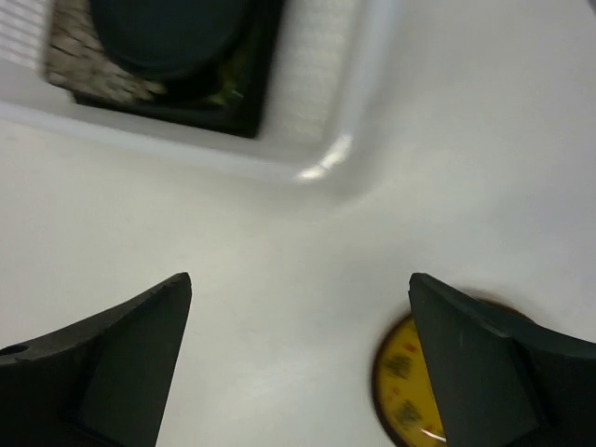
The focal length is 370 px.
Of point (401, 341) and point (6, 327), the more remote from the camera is point (6, 327).
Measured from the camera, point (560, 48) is 26.6cm away.
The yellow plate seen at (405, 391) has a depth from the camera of 29.9cm.
